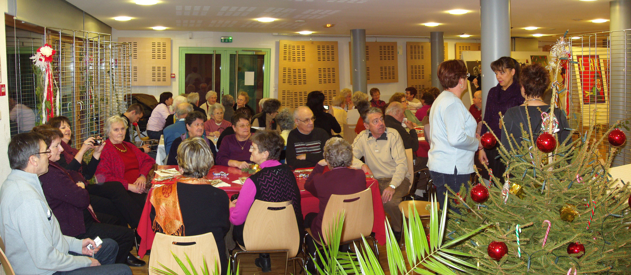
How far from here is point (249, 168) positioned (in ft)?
13.6

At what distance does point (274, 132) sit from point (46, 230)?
163 centimetres

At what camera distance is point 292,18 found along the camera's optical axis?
8461 millimetres

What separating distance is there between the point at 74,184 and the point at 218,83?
856 centimetres

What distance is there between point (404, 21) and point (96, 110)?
625 centimetres

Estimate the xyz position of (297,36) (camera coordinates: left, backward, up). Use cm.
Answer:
(48, -1184, 273)

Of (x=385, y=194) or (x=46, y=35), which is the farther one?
(x=46, y=35)

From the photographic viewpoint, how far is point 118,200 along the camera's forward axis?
3996 millimetres

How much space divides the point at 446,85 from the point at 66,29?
4615 mm

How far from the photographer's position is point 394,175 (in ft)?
13.7

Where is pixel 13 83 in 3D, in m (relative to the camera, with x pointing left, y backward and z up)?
(3.29, -4.76, 0.59)

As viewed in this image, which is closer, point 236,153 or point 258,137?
point 258,137

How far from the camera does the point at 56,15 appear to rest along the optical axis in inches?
243

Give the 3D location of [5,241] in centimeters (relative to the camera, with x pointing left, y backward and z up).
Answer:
(171, -241, -57)

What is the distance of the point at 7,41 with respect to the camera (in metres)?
4.61

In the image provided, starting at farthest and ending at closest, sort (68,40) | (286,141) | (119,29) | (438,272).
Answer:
1. (119,29)
2. (68,40)
3. (286,141)
4. (438,272)

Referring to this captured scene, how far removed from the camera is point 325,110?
7.75 metres

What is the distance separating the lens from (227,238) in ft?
12.8

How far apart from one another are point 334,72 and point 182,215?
396 inches

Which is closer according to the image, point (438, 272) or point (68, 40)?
point (438, 272)

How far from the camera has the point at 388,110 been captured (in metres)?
5.41

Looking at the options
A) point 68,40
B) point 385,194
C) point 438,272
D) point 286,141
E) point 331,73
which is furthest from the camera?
point 331,73

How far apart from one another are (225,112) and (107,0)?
265cm
